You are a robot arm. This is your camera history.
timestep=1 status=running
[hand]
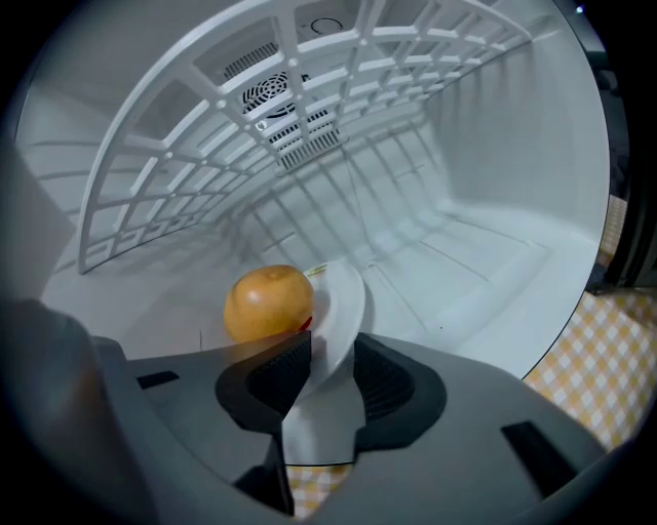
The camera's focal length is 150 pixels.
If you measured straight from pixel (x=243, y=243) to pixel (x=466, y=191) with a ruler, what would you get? My estimate is 0.330 m.
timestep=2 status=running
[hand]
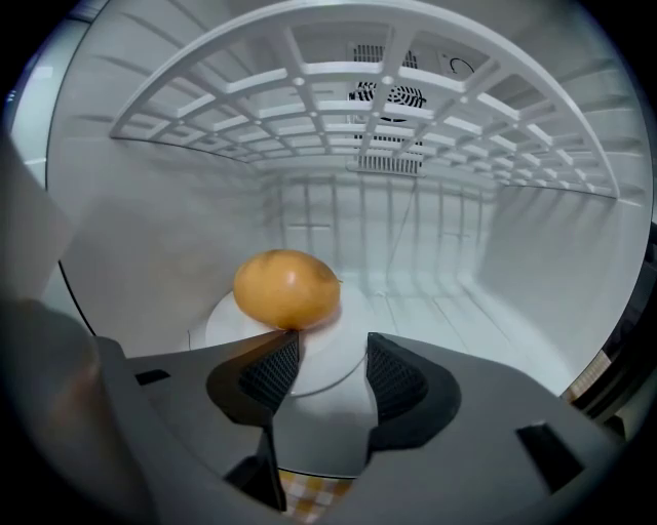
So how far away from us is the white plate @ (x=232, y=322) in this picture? Around 0.121 m.
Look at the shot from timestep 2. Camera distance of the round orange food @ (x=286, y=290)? Approximately 0.097 m.
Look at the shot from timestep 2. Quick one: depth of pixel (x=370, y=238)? About 0.205 m from the camera.
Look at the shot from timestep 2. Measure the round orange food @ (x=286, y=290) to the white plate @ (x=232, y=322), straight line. It's about 0.074 m.
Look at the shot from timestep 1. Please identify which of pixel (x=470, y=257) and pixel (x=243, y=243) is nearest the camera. Pixel (x=470, y=257) is the nearer one.
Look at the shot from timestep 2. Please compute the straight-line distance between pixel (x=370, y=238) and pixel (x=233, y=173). Close to 0.187 m.
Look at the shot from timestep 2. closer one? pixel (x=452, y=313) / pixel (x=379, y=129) Looks like pixel (x=379, y=129).
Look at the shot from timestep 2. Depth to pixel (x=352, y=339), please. Estimated at 0.124 m.
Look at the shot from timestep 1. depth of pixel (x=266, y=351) Approximately 0.072 m.
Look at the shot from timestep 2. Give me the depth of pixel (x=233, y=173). Looks like 0.146 m.
